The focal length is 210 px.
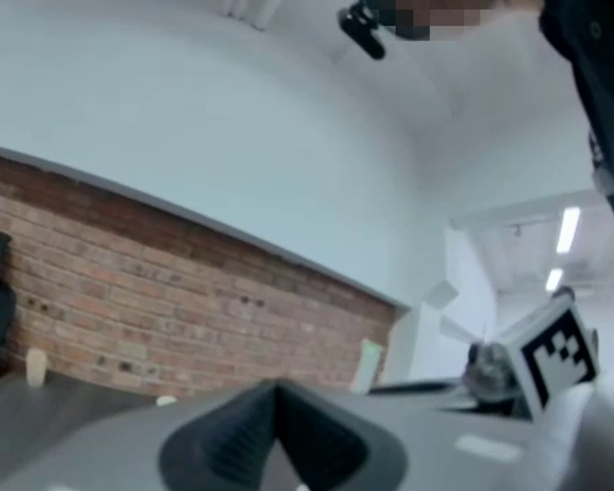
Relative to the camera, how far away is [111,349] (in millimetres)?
419

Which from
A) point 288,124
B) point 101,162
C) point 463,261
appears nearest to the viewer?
point 101,162

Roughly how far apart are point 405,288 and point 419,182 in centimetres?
101.5

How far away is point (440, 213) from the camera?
145.5 centimetres

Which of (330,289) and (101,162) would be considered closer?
(101,162)

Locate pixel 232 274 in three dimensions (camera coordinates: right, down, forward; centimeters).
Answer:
(-27.9, 10.8, 73.6)

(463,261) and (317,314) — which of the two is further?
(463,261)

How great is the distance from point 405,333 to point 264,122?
1450mm

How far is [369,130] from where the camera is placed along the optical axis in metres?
1.354

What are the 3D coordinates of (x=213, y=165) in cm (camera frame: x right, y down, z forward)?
(-30.4, -27.9, 63.9)

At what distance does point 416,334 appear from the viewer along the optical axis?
1208mm

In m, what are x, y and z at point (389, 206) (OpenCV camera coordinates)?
(0.517, -0.248, 1.288)

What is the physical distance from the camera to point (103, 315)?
0.431 metres

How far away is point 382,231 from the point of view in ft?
3.870

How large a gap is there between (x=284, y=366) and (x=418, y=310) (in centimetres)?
97.5

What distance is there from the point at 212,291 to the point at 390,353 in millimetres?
1228

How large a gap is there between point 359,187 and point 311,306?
67.3cm

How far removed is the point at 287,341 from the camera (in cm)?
82.4

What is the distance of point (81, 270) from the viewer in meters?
0.415

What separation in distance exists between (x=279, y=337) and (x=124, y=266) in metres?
0.651

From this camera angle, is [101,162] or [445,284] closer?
[101,162]

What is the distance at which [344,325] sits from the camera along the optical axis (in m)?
1.051

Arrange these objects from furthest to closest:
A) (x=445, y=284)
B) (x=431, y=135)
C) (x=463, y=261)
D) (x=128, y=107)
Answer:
1. (x=463, y=261)
2. (x=431, y=135)
3. (x=445, y=284)
4. (x=128, y=107)
